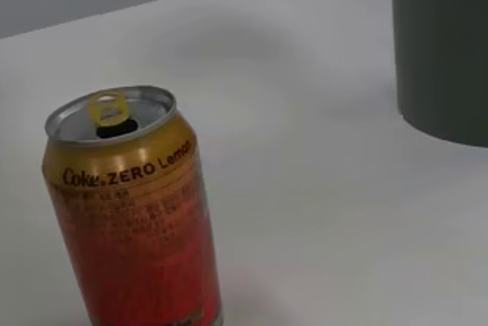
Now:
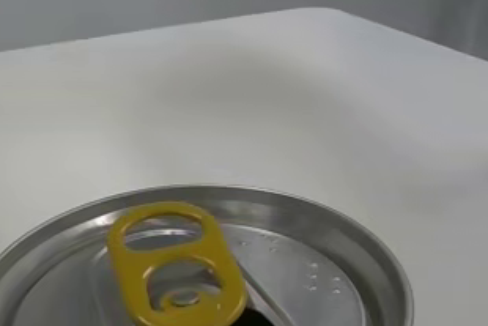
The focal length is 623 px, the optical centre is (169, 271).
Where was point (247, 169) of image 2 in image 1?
[217, 102]
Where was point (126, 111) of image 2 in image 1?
[133, 68]
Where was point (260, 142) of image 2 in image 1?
[229, 83]
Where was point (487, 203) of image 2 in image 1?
[375, 111]
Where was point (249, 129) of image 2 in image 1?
[222, 74]
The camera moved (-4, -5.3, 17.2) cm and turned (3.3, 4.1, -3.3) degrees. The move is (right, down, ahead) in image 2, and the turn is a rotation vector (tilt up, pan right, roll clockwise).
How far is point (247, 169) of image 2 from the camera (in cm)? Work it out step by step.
Same point in image 1: (217, 102)
Lens distortion: small
Without the rotation = (217, 102) rotated by (-3.3, -4.1, 3.3) degrees = (180, 142)
Parallax in x = 180 - 247 = -67 px
Pixels from centre = 180 - 169 = 11 px
Depth = (focal length * move right - pixels from centre * move ahead) / parallax = (623 * (-4) - 11 * 17.2) / (-67) = (-2492 - 189.2) / (-67) = -2681.2 / (-67) = 40.0 cm
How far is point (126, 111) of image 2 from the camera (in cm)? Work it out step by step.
Same point in image 1: (133, 68)
Lens distortion: small
Without the rotation = (133, 68) rotated by (-3.3, -4.1, 3.3) degrees = (100, 103)
Parallax in x = 100 - 126 = -26 px
Pixels from centre = 100 - 169 = -69 px
Depth = (focal length * move right - pixels from centre * move ahead) / parallax = (623 * (-4) - (-69) * 17.2) / (-26) = (-2492 - (-1186.8)) / (-26) = -1305.2 / (-26) = 50.2 cm
